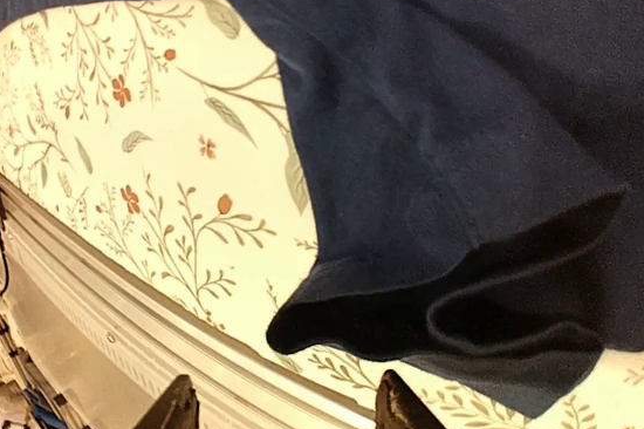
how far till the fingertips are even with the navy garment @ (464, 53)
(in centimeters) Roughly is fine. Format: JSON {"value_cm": 3}
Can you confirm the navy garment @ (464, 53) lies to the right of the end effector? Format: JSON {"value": true}
